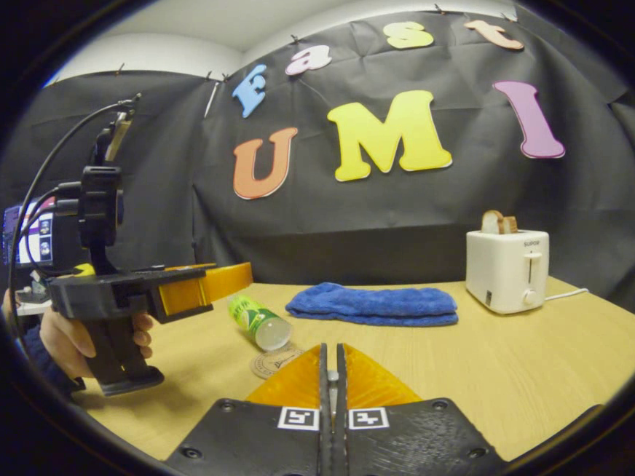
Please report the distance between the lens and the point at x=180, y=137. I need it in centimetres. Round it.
104 centimetres
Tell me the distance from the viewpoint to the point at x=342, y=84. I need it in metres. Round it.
0.70 metres
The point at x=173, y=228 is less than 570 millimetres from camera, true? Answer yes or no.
no
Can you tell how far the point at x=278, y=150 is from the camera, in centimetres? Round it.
82 centimetres
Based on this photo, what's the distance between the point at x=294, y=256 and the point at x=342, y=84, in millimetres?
735 millimetres
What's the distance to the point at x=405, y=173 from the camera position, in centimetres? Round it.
60 centimetres
